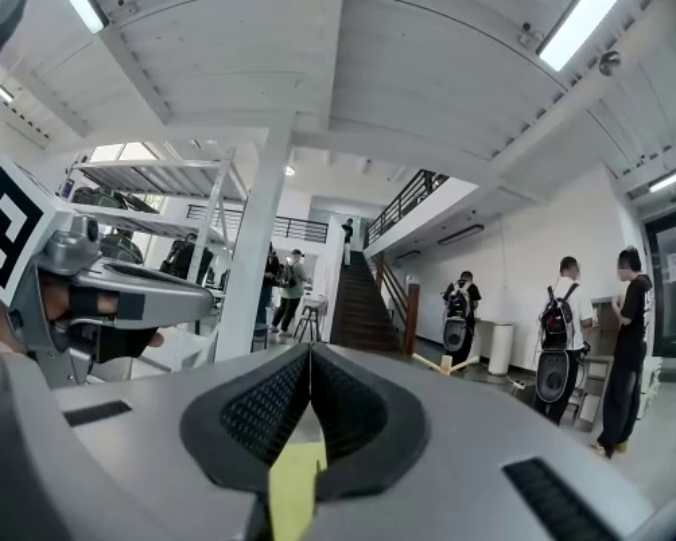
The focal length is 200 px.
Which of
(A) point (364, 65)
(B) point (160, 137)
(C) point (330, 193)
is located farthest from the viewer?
(C) point (330, 193)

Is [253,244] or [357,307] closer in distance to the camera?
[253,244]

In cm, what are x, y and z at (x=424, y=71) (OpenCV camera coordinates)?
(74.4, -153.1, 112.3)

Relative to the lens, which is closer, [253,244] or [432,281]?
[253,244]

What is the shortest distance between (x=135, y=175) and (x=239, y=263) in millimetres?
1296

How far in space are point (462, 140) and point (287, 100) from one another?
1.887 meters

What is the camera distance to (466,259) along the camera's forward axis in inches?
156.59

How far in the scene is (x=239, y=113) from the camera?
1.603 metres

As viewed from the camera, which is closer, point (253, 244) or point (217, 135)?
point (253, 244)

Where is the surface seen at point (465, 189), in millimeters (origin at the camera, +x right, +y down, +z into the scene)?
(1745, -1053, 2414)

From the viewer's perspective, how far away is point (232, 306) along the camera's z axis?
55.22 inches

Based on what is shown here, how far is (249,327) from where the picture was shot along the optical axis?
4.936ft

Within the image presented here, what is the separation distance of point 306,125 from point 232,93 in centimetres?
83.5

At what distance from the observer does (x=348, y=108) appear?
1.605m

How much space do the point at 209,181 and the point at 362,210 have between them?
610.7 centimetres

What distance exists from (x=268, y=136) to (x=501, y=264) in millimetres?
3988

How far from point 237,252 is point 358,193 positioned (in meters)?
5.931

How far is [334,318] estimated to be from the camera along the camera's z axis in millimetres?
3454

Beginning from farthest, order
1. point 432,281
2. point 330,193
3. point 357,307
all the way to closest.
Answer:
point 330,193, point 432,281, point 357,307

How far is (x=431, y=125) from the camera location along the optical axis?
5.526ft

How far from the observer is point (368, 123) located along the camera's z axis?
1772 millimetres

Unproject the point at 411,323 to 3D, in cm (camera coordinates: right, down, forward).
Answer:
(138.2, 100.7, 374.6)

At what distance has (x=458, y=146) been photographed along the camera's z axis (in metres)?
1.874
